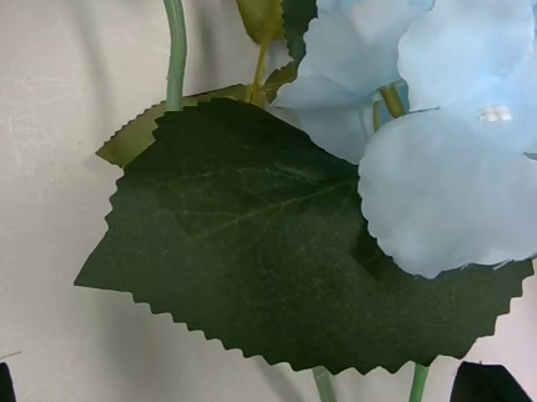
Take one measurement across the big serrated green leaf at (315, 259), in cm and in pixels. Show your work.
Real span ≈ 8.5 cm
Endpoints: (121, 177), (490, 334)
Span in the image = sqrt((490 - 121)^2 + (334 - 177)^2) = 401 px
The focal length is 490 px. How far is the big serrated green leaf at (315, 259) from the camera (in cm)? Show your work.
Depth = focal length * real span / span in the image = 490 * 8.5 / 401 = 10.4 cm
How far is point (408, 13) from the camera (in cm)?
10.0
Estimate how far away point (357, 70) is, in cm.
10.9
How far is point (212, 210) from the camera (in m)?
0.108
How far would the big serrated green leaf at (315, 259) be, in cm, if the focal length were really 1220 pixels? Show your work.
Depth = focal length * real span / span in the image = 1220 * 8.5 / 401 = 25.9 cm
